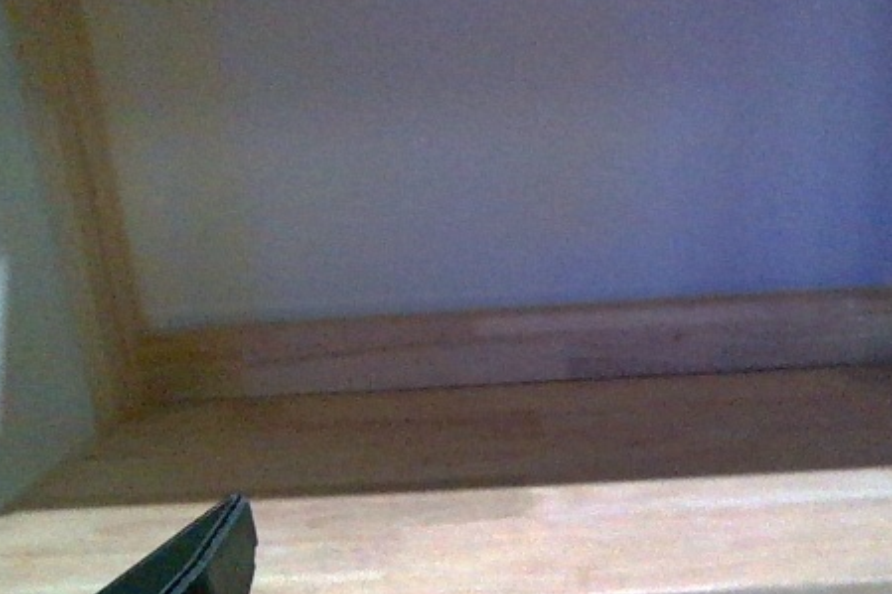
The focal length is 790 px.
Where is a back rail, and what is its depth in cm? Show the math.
Pixel: (523, 344)
Edges: (532, 309), (535, 381)
Size in the image = sqrt((535 - 532)^2 + (381 - 309)^2) = 72 px
Actual size ≈ 5.7 cm
Depth = focal length * actual size / size in the image = 790 * 5.7 / 72 = 62.5 cm
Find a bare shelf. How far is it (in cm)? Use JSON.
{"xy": [543, 553], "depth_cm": 39.3}
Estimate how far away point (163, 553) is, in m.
0.089
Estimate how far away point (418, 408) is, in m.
0.588
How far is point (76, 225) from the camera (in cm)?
54.9
